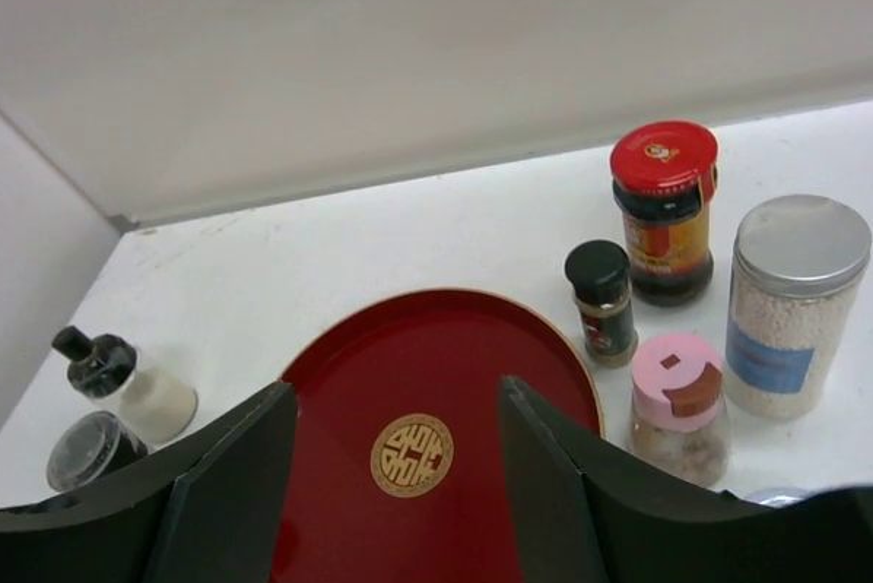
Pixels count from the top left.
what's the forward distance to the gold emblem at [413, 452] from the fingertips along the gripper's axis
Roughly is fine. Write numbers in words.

thirteen centimetres

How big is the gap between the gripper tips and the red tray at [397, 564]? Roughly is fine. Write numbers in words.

thirty centimetres

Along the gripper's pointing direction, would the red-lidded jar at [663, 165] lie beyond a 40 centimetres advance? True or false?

false

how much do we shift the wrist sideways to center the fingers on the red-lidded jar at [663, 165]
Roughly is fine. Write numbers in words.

seventeen centimetres to the right

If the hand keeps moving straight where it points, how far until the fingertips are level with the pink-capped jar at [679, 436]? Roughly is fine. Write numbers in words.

eight centimetres

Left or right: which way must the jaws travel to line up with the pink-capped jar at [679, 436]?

right

